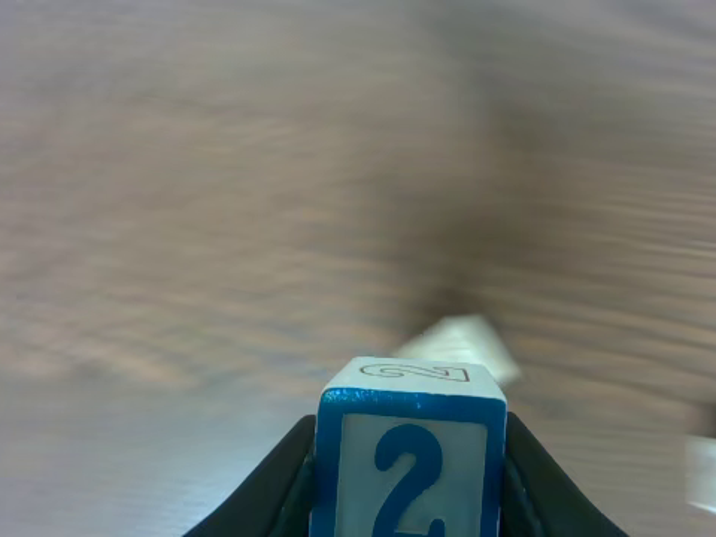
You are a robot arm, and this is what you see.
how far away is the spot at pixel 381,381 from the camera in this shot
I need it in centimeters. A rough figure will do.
8
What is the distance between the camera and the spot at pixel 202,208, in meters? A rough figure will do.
0.25
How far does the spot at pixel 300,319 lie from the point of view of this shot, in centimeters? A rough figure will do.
24
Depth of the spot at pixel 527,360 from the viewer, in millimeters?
226
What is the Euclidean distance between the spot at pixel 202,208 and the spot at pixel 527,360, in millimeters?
179
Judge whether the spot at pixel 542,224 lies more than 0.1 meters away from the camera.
yep
